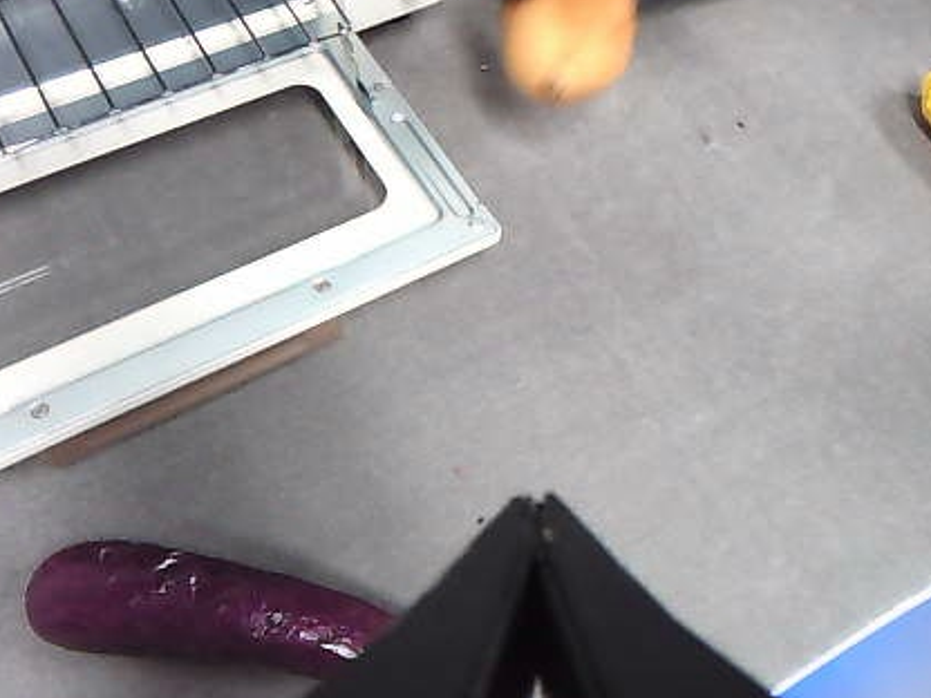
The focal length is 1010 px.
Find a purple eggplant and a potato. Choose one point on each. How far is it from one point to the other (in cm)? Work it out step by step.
Purple eggplant: at (101, 596), depth ≈ 38.8 cm
Potato: at (569, 32), depth ≈ 51.0 cm
Difference in the image plane ≈ 30.9 cm
Depth difference = 51.0 - 38.8 = 12.2 cm
Straight-line distance = sqrt(difference in the image plane^2 + depth difference^2) = sqrt(30.9^2 + 12.2^2) = 33.2 cm
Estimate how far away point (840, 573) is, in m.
0.459
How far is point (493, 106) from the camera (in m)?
0.564
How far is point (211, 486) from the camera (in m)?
0.446
